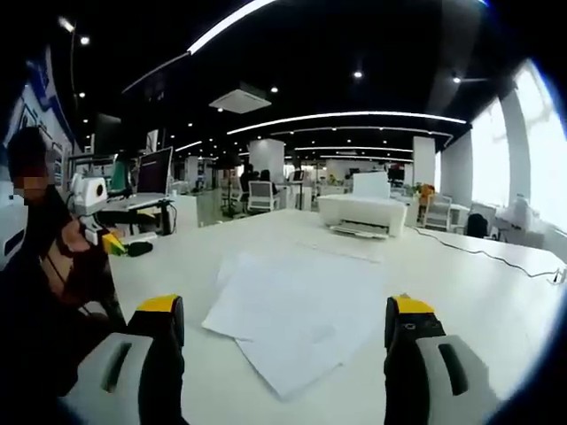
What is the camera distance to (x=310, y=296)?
1.160ft

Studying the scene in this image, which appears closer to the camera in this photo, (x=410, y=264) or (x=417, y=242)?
(x=410, y=264)

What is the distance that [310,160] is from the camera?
18.419 ft

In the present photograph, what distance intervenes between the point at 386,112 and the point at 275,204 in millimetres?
3188

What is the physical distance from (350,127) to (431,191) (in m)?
3.456

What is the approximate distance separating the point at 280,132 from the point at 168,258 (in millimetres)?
5703

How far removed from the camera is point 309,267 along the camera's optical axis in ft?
1.580

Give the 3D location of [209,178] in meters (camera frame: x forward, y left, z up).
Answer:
(5.465, 2.325, 1.145)

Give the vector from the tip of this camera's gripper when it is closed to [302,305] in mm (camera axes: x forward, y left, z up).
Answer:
(198, -24, -116)

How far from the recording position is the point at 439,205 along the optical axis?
2.251 m

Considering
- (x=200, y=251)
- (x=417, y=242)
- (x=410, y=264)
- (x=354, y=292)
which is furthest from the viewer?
(x=417, y=242)

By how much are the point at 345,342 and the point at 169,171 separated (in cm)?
89.5

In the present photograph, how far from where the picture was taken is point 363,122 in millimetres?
4502

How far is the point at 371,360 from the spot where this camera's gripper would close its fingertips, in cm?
19.2

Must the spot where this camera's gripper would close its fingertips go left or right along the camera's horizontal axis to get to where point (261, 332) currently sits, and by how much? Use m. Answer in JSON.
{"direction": "left", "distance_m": 0.046}

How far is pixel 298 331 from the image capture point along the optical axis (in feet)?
0.838

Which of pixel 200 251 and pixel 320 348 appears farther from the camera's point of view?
pixel 200 251

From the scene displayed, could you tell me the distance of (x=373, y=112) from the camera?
3.353 meters

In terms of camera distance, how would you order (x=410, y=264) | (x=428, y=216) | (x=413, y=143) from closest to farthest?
(x=410, y=264), (x=428, y=216), (x=413, y=143)

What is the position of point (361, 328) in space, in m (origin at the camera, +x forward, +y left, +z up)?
(0.252, -0.129, -0.189)

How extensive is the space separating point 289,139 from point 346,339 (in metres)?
6.067

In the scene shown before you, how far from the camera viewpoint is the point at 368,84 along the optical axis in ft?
8.458

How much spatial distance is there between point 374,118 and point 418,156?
1.782 meters

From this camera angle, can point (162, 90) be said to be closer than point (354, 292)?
No

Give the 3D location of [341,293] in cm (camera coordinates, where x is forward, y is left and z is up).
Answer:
(35.9, -12.2, -16.7)

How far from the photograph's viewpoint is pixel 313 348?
0.716 ft

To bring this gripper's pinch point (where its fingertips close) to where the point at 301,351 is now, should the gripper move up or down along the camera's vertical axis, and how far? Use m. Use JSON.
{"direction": "down", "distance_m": 0.139}
